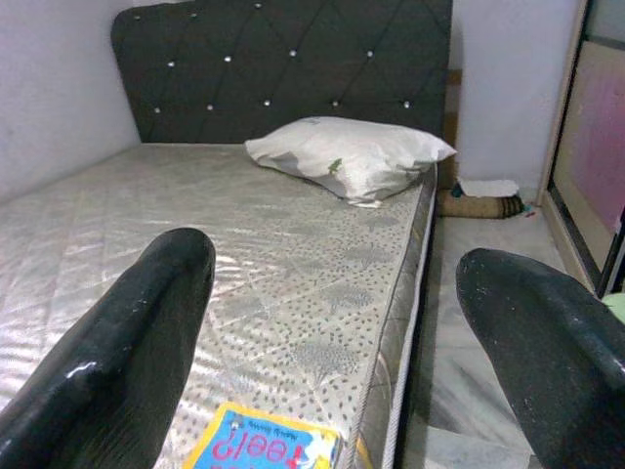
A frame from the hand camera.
Depth to pixel (183, 447), please. [cm]
Answer: 46.5
From where this photo was taken, how far away is pixel (368, 247)? [cm]
Answer: 83.2
Please estimate how far pixel (298, 356) lies from pixel (384, 244). [cm]
Answer: 34.5
Determine the additional camera distance of pixel (384, 244) over pixel (523, 269). [cm]
Answer: 75.5
